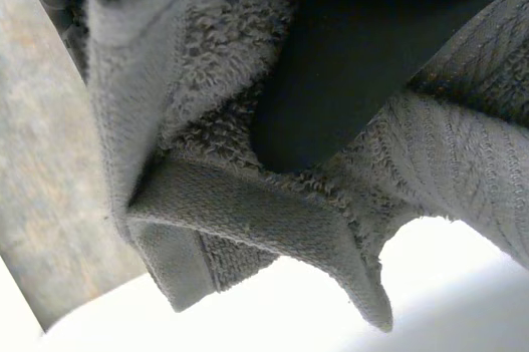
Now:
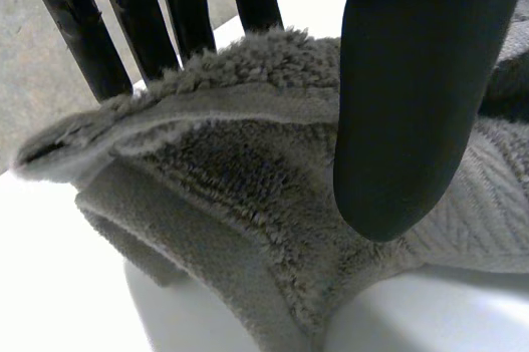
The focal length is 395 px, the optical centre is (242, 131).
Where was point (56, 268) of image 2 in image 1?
out of view
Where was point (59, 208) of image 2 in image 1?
[199, 337]
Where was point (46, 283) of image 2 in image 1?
out of view
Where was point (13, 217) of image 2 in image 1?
[156, 330]
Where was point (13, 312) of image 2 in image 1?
out of view
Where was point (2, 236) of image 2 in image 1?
[145, 350]
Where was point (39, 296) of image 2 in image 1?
out of view
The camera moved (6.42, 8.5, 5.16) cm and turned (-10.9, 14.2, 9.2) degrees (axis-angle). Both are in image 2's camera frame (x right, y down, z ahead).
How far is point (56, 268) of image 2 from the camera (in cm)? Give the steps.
Match in image 1: out of view, so can't triangulate
Estimated depth ≈ 35.0 cm
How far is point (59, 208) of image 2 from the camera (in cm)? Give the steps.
Match in image 1: (199, 337)
Lens distortion: small
Corrected for the turn = (199, 337) rotated by (10.9, -14.2, -9.2) degrees = (130, 268)
Disparity in x = 130 - 59 = 71 px
Pixels from centre = 130 - 242 = -112 px
Depth = (focal length × move right - pixels from centre × move ahead) / disparity = (395 × 6.42 - (-112) × 5.16) / 71 = (2535.9 - (-577.92)) / 71 = 3113.82 / 71 = 43.9 cm
